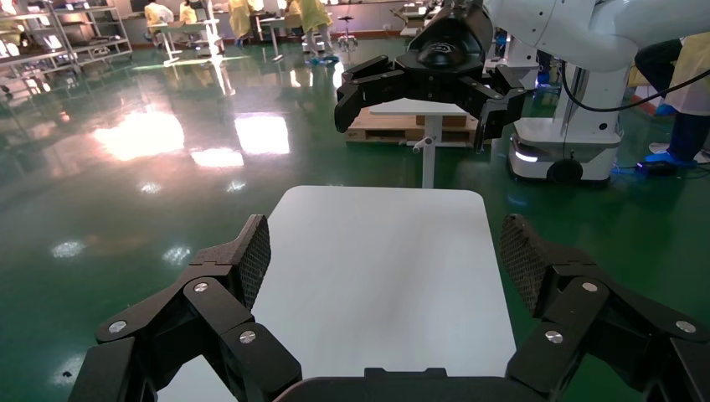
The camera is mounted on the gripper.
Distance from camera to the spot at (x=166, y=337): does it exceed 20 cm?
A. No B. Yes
A.
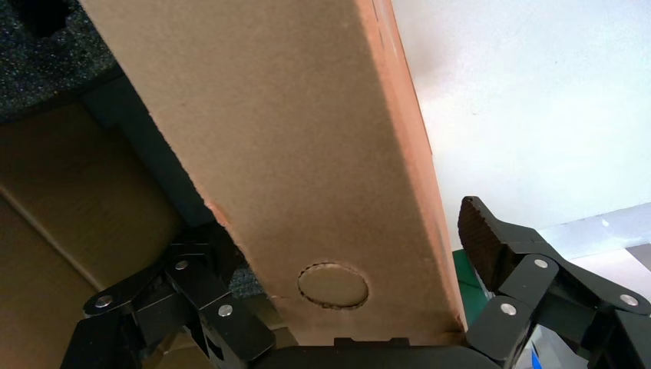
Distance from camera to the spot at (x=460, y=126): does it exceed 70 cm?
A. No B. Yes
A.
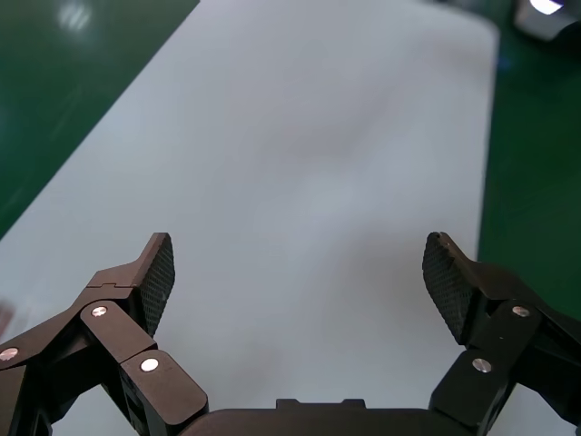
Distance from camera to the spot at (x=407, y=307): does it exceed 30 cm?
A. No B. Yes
B.
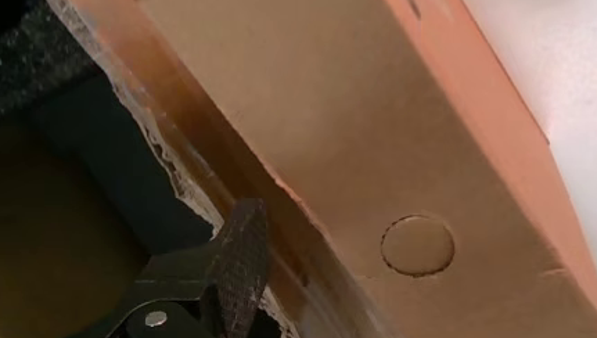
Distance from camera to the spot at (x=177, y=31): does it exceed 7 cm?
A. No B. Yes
B.
